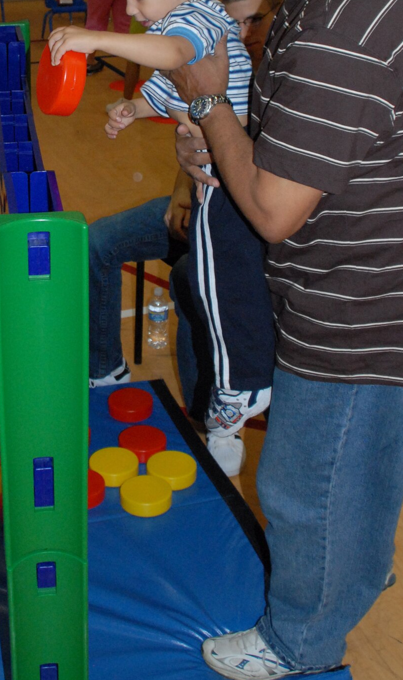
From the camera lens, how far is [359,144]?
4.07 ft

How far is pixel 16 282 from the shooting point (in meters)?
1.13

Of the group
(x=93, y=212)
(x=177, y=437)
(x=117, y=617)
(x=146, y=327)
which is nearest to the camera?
(x=117, y=617)

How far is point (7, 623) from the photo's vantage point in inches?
75.9

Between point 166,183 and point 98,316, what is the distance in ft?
6.34

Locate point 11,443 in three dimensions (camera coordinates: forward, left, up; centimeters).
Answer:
(123, 27, -15)

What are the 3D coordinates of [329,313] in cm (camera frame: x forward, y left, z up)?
(143, -21, 4)

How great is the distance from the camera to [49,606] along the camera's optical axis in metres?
1.40

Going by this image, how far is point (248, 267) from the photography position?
2.00 metres

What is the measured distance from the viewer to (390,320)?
143cm

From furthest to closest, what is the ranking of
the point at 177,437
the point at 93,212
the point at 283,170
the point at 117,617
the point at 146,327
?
the point at 93,212 > the point at 146,327 > the point at 177,437 > the point at 117,617 > the point at 283,170

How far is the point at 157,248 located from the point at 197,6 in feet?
3.01

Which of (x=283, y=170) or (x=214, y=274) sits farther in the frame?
(x=214, y=274)

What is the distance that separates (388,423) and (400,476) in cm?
14

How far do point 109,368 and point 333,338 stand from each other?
145 centimetres

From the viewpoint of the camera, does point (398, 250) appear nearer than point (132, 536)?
Yes

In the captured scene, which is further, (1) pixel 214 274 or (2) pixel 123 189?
(2) pixel 123 189

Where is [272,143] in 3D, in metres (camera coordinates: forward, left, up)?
(1.25, -0.10, 0.29)

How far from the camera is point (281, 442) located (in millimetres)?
1590

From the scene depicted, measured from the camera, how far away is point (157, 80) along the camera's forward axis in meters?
2.03

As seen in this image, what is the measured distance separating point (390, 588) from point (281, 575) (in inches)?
22.7

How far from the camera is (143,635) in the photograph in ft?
6.30

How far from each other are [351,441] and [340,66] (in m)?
0.66
